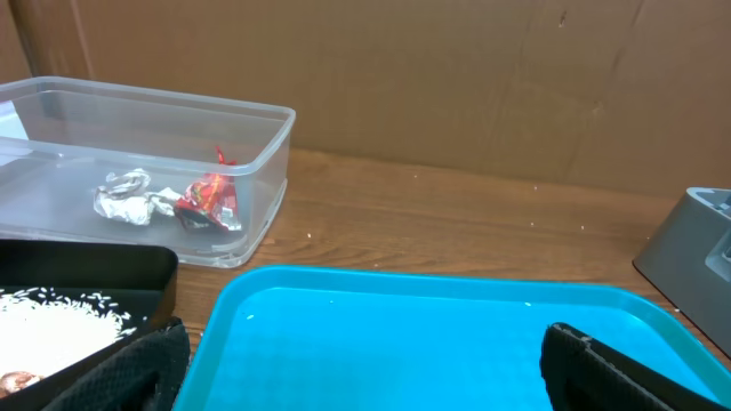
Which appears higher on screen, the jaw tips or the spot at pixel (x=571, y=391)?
the jaw tips
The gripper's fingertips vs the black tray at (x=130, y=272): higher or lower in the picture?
lower
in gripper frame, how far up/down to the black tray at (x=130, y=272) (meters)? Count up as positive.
-0.108
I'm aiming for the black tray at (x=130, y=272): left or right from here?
left
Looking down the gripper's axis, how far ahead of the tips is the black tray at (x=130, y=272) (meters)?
0.175
